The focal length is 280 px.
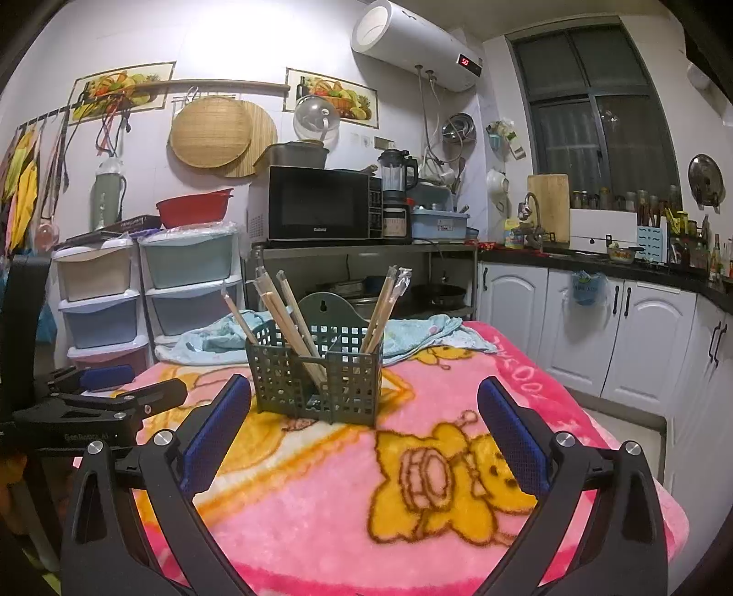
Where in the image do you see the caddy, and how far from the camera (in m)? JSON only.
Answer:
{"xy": [316, 372], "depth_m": 0.340}

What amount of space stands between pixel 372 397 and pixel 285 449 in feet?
0.409

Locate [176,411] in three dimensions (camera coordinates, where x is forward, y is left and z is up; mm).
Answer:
(339, 290, -169)

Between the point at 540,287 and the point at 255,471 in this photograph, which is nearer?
the point at 255,471

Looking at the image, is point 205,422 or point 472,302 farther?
point 472,302

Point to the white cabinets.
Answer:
[642, 330]

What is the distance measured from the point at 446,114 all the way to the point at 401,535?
2.224 metres

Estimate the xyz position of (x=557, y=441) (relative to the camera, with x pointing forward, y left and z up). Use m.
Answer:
(0.062, -0.058, -0.042)

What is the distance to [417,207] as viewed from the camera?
1.325 metres

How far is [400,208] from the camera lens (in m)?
1.155

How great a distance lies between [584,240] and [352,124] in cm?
158.4

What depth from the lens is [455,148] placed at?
167.3 cm

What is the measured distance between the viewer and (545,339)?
1207 mm

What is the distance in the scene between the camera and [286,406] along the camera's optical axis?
36.0 cm

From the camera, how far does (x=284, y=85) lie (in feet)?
3.472

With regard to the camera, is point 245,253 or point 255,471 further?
point 245,253

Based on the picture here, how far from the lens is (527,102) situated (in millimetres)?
1475

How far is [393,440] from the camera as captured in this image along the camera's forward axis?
0.312 meters

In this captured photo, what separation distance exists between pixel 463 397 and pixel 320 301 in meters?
0.260
